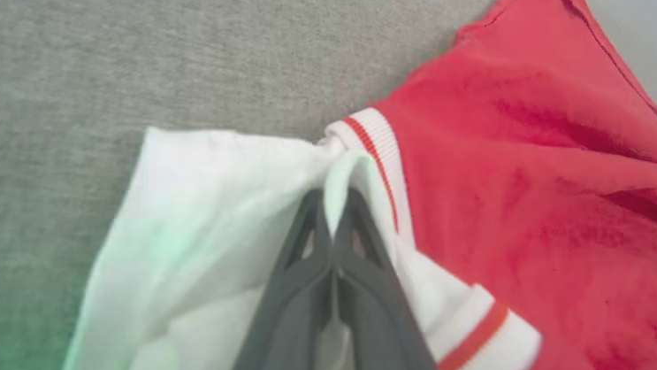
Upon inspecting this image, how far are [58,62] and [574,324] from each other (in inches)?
6.78

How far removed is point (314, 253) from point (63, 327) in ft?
0.153

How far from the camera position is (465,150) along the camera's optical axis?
0.141 metres

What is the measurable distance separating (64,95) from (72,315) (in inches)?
1.76

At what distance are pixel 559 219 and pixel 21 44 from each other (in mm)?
179

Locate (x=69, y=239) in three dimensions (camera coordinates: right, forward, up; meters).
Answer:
(-0.050, 0.086, -0.010)

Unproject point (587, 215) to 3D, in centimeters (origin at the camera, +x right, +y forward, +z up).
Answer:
(10.7, 18.0, -1.3)

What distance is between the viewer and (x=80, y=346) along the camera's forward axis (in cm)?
7.8

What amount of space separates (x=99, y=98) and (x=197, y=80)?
0.023m

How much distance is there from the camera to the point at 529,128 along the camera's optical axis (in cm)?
17.6

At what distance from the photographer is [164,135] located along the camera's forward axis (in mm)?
93

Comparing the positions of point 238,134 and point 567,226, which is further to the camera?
point 567,226

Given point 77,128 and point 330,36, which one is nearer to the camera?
point 77,128

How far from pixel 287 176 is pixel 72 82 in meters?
0.051

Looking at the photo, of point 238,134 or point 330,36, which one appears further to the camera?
point 330,36

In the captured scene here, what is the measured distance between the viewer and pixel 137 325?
82 mm

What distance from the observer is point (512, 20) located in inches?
8.52

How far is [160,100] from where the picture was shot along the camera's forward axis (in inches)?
4.04

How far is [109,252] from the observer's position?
82 mm

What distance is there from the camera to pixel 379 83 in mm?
143

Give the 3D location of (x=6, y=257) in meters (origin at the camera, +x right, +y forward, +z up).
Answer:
(-0.057, 0.080, -0.013)
